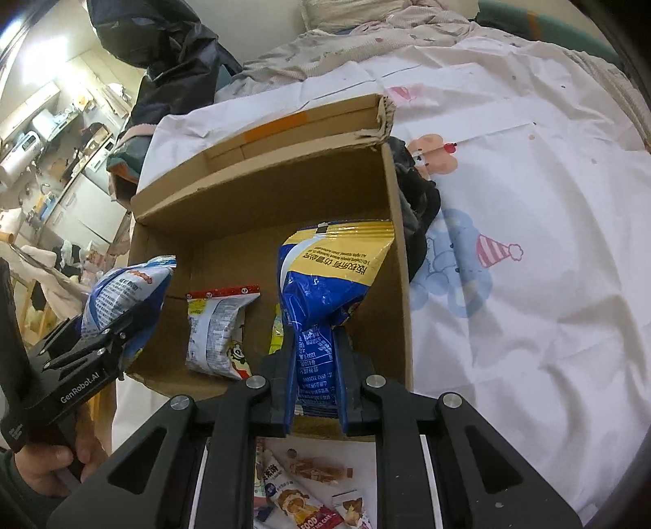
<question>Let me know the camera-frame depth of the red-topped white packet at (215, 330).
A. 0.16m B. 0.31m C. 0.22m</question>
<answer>C</answer>
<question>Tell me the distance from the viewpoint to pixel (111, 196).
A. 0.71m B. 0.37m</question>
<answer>A</answer>
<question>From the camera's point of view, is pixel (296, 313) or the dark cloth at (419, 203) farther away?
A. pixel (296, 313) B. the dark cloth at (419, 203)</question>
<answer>B</answer>
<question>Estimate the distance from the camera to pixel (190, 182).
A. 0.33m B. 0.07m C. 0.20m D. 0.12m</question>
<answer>A</answer>
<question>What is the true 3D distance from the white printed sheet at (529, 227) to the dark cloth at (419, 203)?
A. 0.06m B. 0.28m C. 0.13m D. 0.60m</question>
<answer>C</answer>
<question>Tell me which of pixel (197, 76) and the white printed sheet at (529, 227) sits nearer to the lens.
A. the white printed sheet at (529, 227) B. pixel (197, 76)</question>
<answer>A</answer>
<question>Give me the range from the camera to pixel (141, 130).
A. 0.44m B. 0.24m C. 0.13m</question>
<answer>A</answer>
